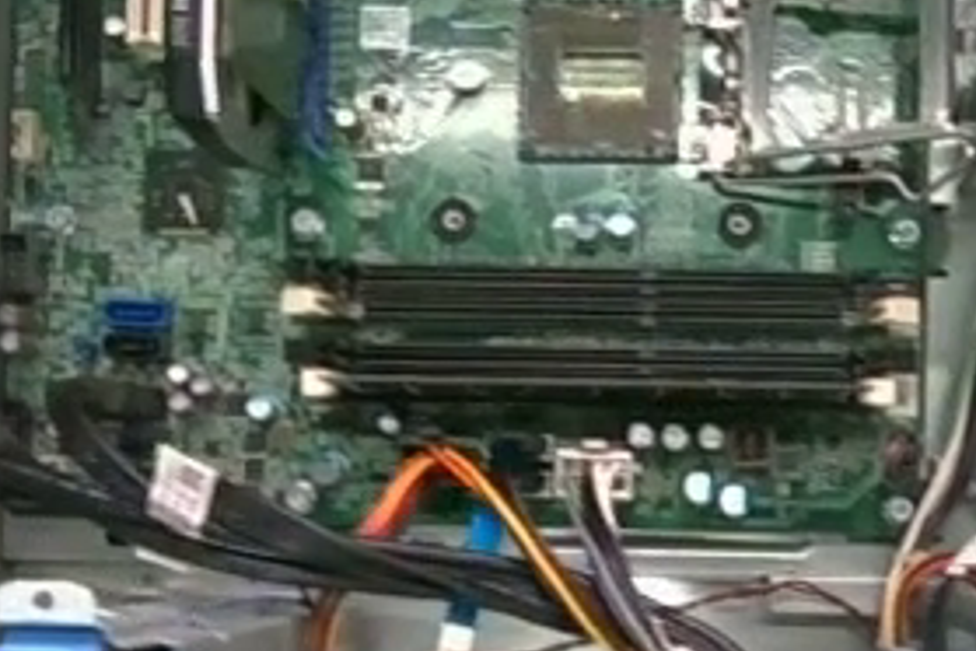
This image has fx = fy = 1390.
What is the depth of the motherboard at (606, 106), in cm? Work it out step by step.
Physical size ≈ 24.7 cm
Edges: (15, 106), (953, 106)
Size in the image = 953 - 15 = 938 px
Depth = focal length · physical size / size in the image = 1390 · 24.7 / 938 = 36.6 cm
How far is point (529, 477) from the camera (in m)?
0.352
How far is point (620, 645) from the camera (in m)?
0.313
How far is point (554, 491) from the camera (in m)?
0.354
